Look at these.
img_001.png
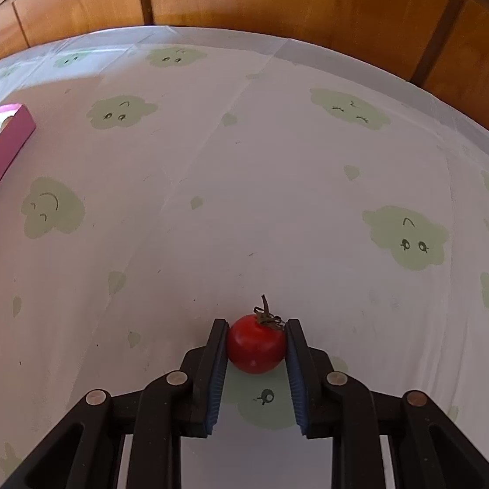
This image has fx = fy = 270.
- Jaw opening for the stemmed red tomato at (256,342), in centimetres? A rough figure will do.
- 3 centimetres
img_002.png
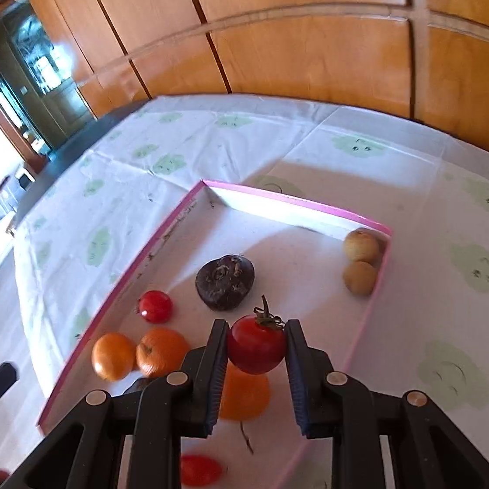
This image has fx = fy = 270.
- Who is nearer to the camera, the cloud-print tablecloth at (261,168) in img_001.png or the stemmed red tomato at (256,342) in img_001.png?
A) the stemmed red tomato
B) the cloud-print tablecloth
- A) the stemmed red tomato
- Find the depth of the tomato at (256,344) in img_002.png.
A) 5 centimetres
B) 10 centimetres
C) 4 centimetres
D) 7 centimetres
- B) 10 centimetres
